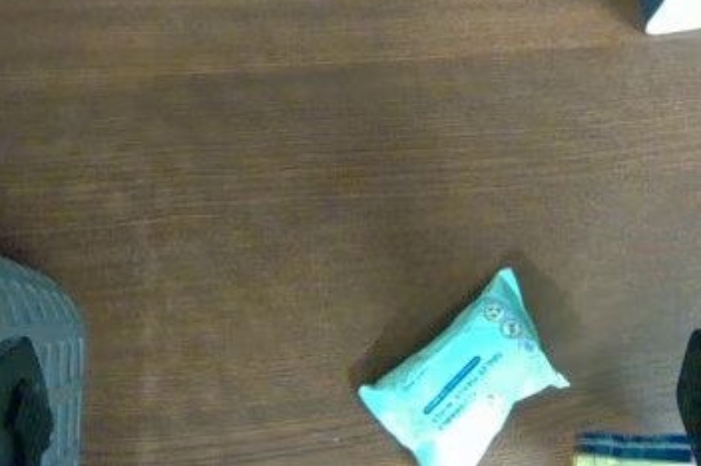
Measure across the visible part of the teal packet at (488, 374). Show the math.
Physical size ≈ 11.2 cm
Edges: (402, 445), (536, 335)
Size in the image = √((536 − 402)² + (445 − 335)²) = 173 px
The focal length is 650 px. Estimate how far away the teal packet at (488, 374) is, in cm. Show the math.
Distance = focal length × physical size / size in the image = 650 × 11.2 / 173 = 42.1 cm
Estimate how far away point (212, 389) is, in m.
0.434
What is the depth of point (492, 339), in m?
0.421
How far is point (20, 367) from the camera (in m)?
0.090
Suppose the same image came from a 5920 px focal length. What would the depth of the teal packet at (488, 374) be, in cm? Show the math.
Distance = focal length × physical size / size in the image = 5920 × 11.2 / 173 = 383.3 cm
